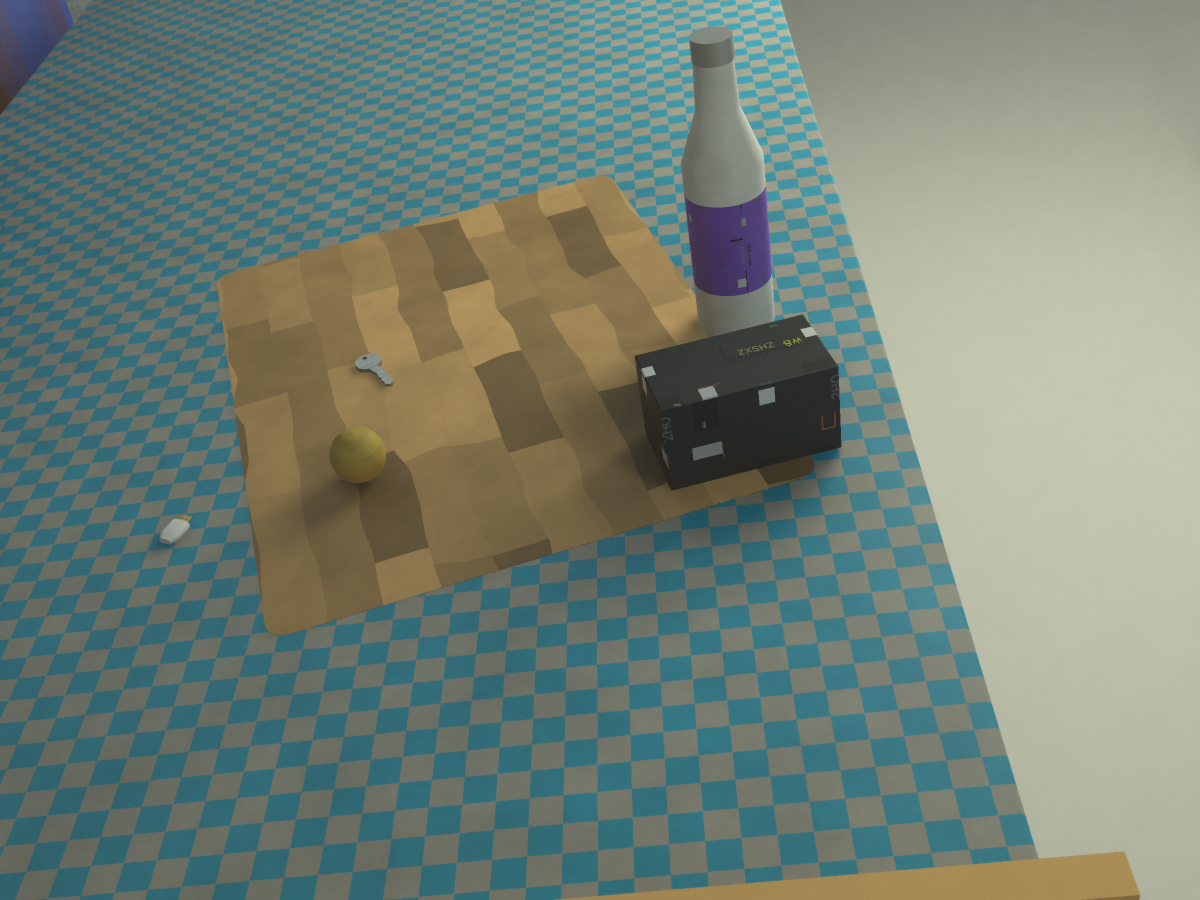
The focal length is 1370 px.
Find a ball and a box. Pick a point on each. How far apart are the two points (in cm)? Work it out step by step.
Ball: pixel (357, 454), depth ~ 95.0 cm
Box: pixel (739, 401), depth ~ 89.1 cm
Offset across the image ~ 26.1 cm
Depth offset = 95.0 - 89.1 = 5.9 cm
Distance = sqrt(offset across the image**2 + depth offset**2) = sqrt(26.1**2 + 5.9**2) = 26.8 cm
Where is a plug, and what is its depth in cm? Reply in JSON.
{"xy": [175, 530], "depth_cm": 95.2}
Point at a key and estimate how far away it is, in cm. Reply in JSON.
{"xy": [373, 367], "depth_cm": 108.8}
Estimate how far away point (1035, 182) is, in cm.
254.0
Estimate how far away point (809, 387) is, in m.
0.90
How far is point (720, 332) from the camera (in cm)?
105.3
